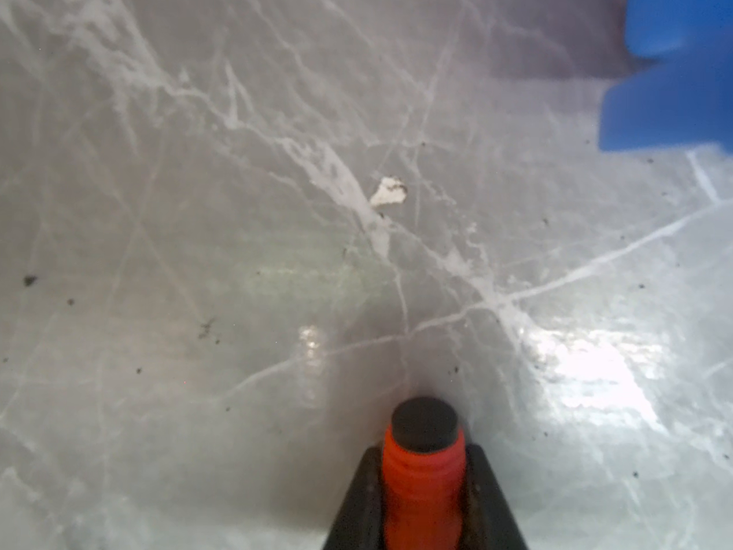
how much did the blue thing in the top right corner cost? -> can't tell from the photo
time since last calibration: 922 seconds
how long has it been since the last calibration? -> 922 seconds
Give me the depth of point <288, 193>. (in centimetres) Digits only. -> 8.9
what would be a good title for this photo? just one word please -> marble
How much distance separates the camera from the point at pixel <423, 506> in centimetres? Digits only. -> 8.1
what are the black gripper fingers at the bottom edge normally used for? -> they're used for grabbing and holding things.
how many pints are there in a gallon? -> 8 pints
